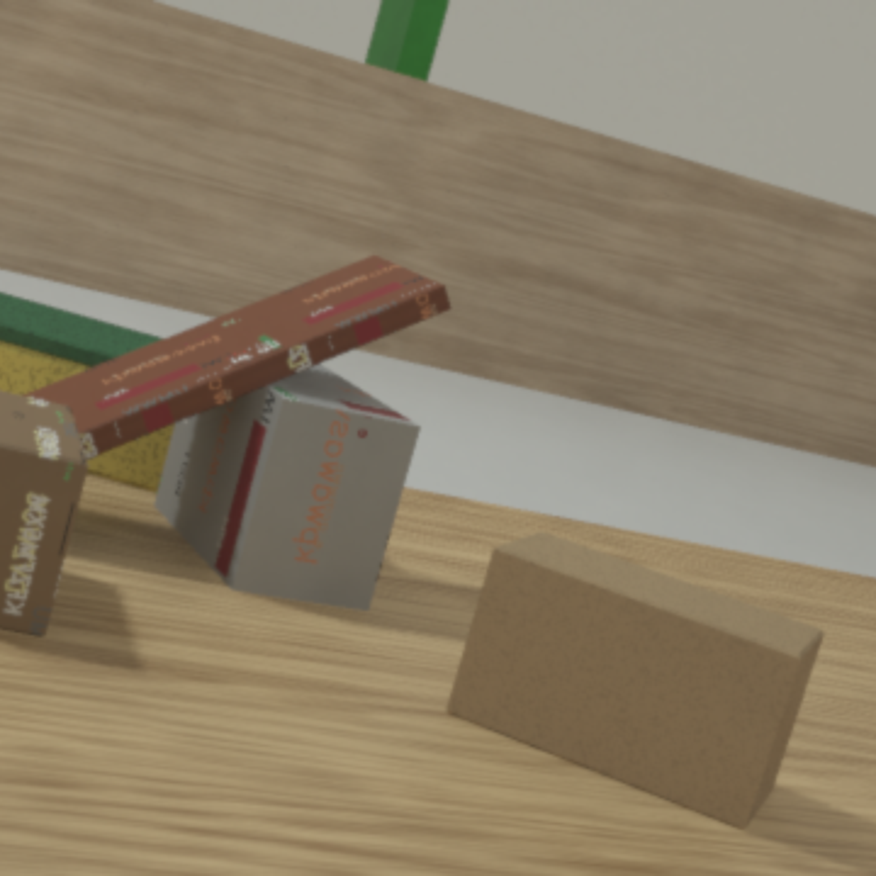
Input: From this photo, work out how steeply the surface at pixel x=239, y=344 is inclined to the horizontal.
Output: 34 deg
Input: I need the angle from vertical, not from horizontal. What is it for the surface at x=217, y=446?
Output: 0 deg
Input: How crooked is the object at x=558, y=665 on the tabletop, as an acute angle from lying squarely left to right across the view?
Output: 21 deg
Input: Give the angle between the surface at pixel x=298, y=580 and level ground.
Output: 90 deg
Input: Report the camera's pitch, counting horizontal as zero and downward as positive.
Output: 9 deg
